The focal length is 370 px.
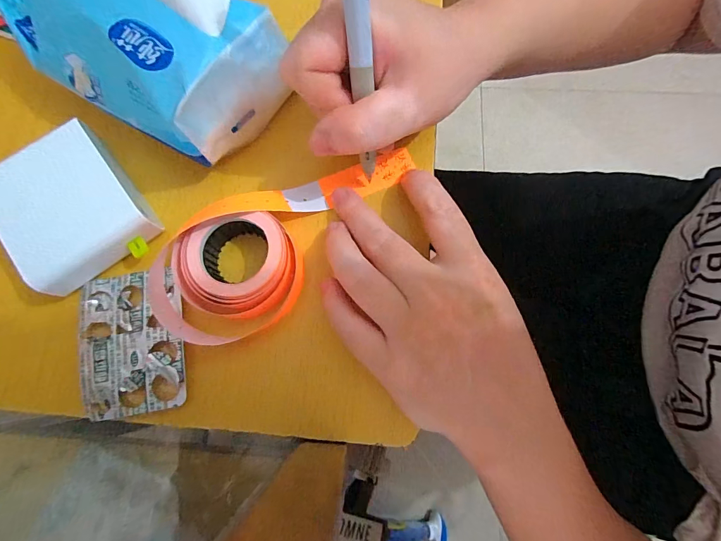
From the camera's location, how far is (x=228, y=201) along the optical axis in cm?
20.3

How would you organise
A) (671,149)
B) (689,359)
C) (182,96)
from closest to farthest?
(182,96), (689,359), (671,149)

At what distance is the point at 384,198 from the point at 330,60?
0.273 feet

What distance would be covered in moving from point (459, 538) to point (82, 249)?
3.325 feet

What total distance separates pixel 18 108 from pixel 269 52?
18.7 centimetres

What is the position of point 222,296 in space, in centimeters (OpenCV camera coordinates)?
(-7.1, 1.3, 19.0)

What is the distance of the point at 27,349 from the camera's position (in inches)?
8.15

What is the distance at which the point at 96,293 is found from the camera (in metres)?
0.21

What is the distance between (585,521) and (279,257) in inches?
8.92

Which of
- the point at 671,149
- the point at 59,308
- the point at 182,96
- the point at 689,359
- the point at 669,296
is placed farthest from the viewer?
the point at 671,149

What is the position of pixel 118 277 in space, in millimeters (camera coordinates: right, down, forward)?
(-139, 4, 211)

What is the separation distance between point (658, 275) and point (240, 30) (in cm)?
36.9

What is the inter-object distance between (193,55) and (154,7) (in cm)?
2.7

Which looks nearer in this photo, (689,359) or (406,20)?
(406,20)

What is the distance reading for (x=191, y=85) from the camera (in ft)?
0.56

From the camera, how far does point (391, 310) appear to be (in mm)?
176

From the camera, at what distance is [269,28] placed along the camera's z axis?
0.19 metres

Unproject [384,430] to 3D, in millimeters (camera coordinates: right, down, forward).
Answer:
(13, 85, 195)

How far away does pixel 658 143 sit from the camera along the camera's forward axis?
963mm

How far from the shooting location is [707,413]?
21.9 centimetres

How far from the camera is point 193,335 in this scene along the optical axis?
0.19 m

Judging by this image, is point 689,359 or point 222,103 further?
point 689,359

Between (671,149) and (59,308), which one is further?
(671,149)
